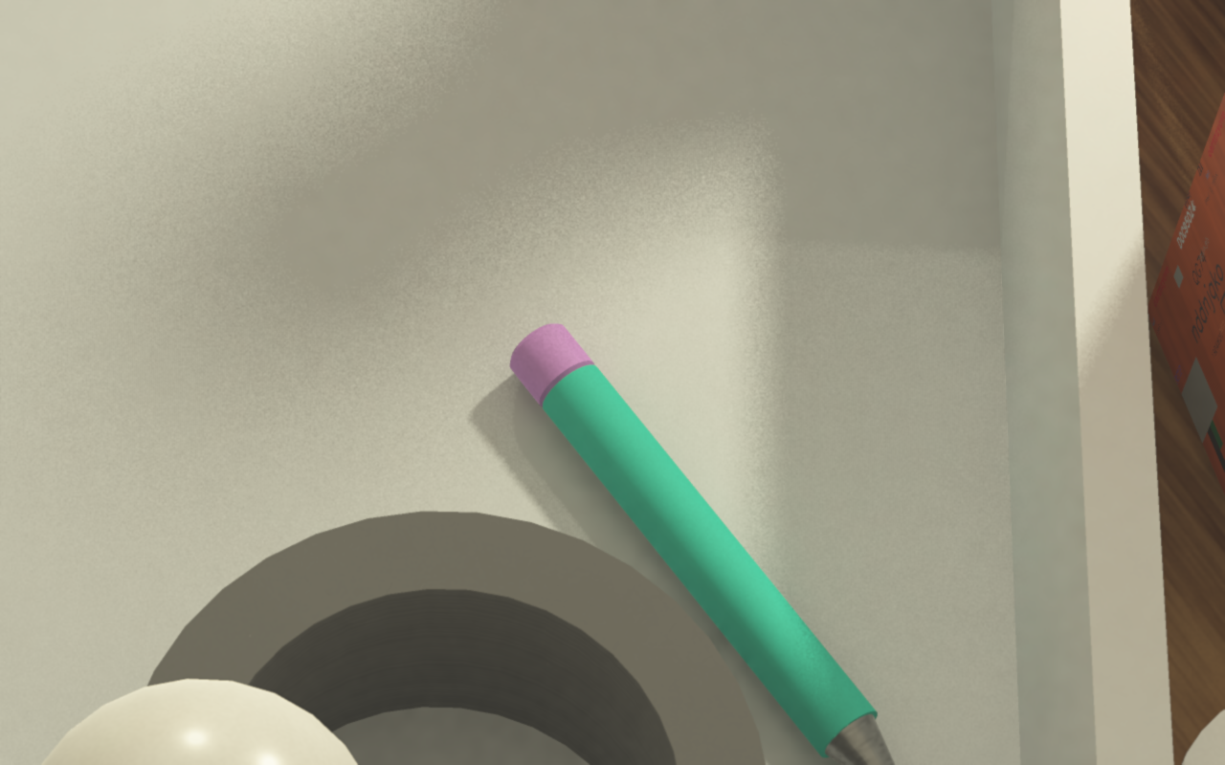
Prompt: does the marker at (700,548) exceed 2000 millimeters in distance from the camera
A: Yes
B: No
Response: B

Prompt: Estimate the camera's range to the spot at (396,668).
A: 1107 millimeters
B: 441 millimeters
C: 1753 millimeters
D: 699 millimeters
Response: D

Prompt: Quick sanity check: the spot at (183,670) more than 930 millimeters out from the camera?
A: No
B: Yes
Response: A

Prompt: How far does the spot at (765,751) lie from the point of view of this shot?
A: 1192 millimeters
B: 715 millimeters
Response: B

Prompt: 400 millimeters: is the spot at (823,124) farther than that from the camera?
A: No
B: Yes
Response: B

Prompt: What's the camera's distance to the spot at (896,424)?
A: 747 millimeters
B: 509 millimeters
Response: A

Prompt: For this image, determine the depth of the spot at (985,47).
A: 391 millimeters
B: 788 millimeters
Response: B

